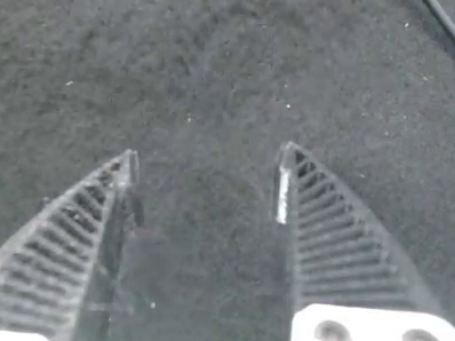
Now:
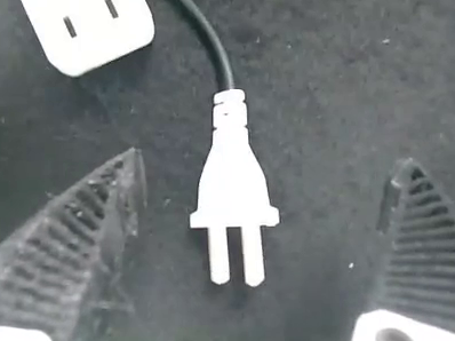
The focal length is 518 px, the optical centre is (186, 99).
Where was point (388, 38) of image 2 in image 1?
[73, 77]
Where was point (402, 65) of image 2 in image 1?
[95, 98]
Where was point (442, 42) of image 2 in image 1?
[127, 64]
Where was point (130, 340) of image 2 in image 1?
out of view
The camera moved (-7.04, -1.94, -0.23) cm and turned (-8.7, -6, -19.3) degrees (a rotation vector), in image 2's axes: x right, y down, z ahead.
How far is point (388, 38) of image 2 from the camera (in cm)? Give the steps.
Same point in image 1: (73, 77)
Lens distortion: small
With the camera's turn undone = (73, 77) rotated by (8.7, 6, 19.3) degrees = (153, -28)
Parallax in x = 153 - 388 = -235 px
Pixels from centre = 153 - 186 = -33 px
Depth = (focal length × move right - pixels from centre × move ahead) / parallax = (518 × (-7.04) - (-33) × (-0.23)) / (-235) = (-3646.72 - 7.59) / (-235) = -3654.31 / (-235) = 15.6 cm
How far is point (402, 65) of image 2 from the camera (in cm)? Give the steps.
Same point in image 1: (95, 98)
Lens distortion: small
With the camera's turn undone = (95, 98) rotated by (8.7, 6, 19.3) degrees = (167, -1)
Parallax in x = 167 - 402 = -235 px
Pixels from centre = 167 - 186 = -19 px
Depth = (focal length × move right - pixels from centre × move ahead) / parallax = (518 × (-7.04) - (-19) × (-0.23)) / (-235) = (-3646.72 - 4.37) / (-235) = -3651.09 / (-235) = 15.5 cm
